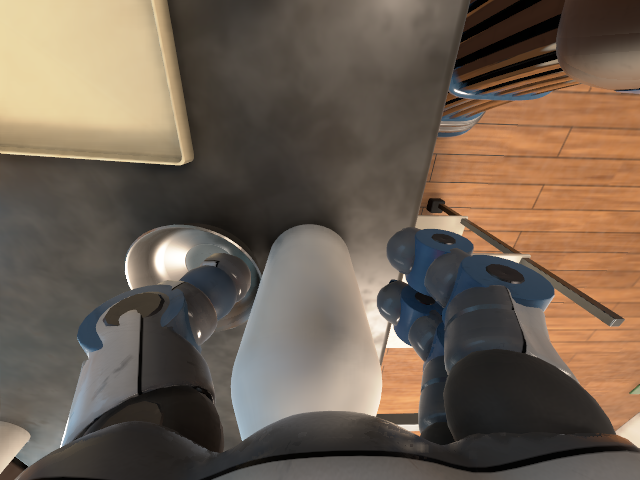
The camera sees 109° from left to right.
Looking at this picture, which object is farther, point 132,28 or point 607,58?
point 607,58

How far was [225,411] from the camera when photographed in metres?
0.497

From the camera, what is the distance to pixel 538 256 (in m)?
1.450

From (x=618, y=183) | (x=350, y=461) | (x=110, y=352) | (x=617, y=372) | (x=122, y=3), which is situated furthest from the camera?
(x=617, y=372)

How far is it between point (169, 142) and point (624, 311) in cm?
291.8

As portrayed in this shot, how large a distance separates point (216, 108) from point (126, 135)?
0.101m

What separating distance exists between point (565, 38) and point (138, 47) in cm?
47.3

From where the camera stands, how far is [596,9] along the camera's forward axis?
0.240 metres

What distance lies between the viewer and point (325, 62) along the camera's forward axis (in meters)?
0.218

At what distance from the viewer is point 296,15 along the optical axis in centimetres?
20.2

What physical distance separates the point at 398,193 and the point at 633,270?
237.4cm

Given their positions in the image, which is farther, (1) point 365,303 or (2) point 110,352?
(1) point 365,303

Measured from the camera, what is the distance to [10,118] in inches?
9.03

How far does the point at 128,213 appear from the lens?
28.2cm

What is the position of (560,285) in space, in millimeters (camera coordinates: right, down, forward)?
(647, 122, 613)

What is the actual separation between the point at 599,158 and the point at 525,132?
46.1 cm

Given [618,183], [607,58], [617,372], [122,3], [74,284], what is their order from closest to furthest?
[122,3] < [607,58] < [74,284] < [618,183] < [617,372]

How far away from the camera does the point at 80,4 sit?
0.193 metres

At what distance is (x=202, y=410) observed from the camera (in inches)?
2.01

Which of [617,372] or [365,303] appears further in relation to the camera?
[617,372]

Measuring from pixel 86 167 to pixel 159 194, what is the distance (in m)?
0.077

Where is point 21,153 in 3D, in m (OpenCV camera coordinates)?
(-0.294, -0.085, 0.224)

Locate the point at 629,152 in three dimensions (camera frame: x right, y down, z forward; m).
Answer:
(1.585, -0.448, 1.167)
